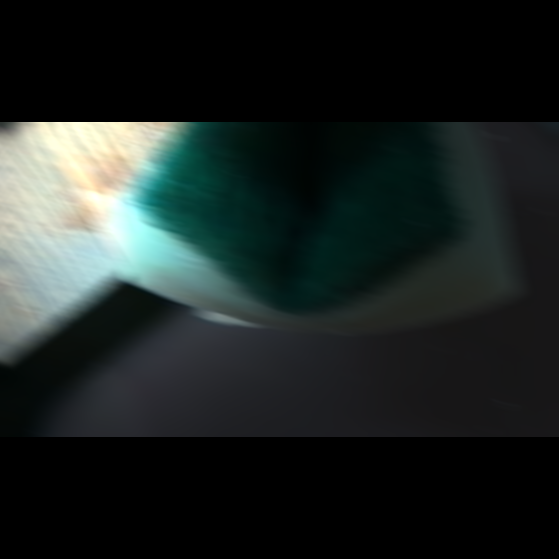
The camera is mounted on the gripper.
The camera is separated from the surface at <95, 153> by 256 mm.
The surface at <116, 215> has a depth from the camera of 246 mm.
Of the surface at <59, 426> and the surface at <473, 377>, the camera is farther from the surface at <59, 426>.
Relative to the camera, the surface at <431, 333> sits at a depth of 201 mm.
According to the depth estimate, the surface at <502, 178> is 205 mm from the camera.
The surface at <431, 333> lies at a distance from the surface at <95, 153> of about 174 mm.
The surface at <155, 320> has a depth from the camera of 224 mm.
